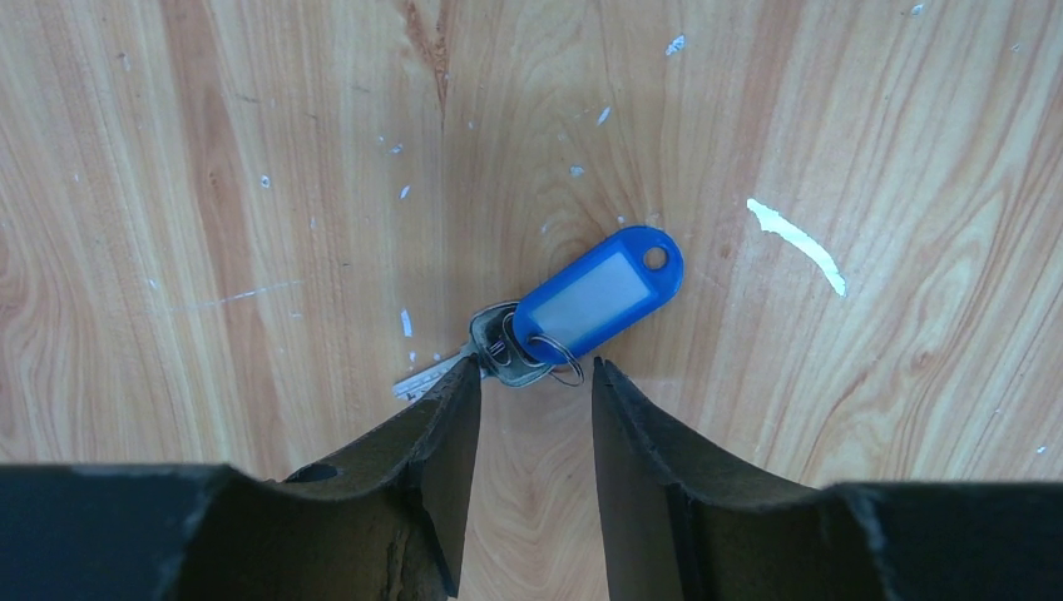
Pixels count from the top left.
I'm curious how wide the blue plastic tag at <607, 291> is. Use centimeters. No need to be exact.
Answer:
Approximately 2 centimeters.
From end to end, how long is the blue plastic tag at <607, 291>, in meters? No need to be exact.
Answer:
I'd put the blue plastic tag at <607, 291> at 0.05 meters.
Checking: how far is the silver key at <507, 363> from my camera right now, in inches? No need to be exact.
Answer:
The silver key at <507, 363> sits about 6 inches away.
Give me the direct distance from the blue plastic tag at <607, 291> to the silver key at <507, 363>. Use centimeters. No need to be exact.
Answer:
roughly 4 centimeters
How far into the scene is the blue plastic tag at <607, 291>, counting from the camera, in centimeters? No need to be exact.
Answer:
Approximately 14 centimeters.
